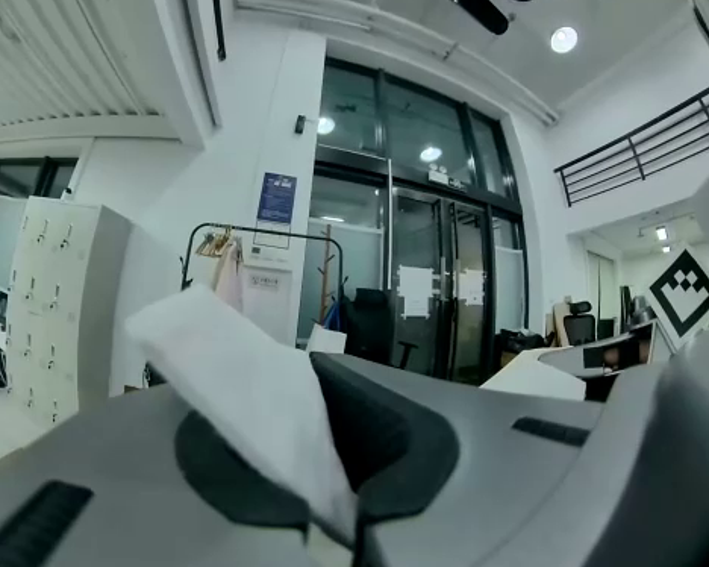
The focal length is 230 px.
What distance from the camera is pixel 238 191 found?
66.86 inches

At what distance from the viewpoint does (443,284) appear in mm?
2818

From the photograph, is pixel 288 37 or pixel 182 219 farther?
pixel 288 37

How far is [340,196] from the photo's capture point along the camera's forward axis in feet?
8.125

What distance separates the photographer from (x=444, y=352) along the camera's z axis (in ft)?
9.296

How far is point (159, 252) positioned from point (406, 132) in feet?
11.308

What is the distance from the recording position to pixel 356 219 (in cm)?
254.4

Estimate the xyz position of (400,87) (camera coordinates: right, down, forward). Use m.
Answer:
(0.915, -3.131, 2.968)

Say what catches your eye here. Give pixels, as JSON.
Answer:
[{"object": "clothes rack", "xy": [246, 226]}]

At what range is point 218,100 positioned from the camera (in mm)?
1323

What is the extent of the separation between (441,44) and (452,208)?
8.599 feet

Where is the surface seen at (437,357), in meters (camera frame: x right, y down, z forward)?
(1.007, 0.899, 2.811)

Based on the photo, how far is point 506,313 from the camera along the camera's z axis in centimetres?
334.6

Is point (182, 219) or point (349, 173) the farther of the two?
point (349, 173)

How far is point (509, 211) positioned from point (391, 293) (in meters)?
2.570

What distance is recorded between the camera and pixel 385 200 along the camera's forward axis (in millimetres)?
2574

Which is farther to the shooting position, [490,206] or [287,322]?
[490,206]

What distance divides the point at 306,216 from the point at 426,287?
5.415 feet
